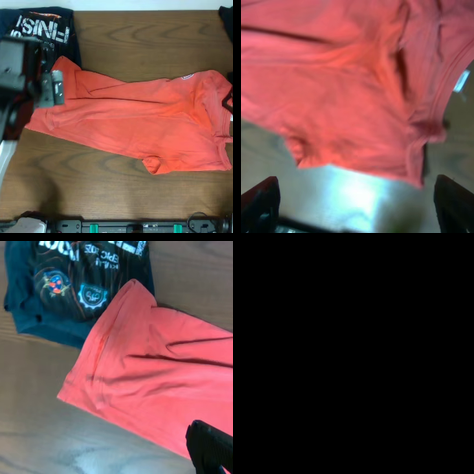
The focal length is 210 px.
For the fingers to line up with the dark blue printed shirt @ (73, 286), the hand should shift 2.5 cm left.
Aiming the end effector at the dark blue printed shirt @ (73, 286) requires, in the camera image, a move up.
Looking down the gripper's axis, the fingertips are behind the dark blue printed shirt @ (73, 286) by 29.6 cm.
